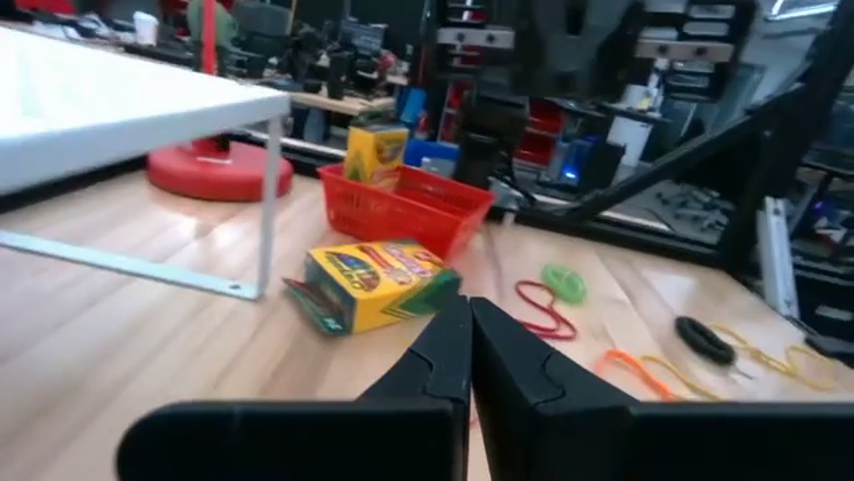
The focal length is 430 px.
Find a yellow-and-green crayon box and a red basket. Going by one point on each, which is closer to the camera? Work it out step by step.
Yellow-and-green crayon box: at (378, 282), depth ≈ 29.7 cm
Red basket: at (431, 213), depth ≈ 37.3 cm
Comparison: 29.7 < 37.3
Closer to the camera: yellow-and-green crayon box
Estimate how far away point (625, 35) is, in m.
0.24
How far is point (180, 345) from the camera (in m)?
0.24
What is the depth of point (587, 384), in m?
0.06
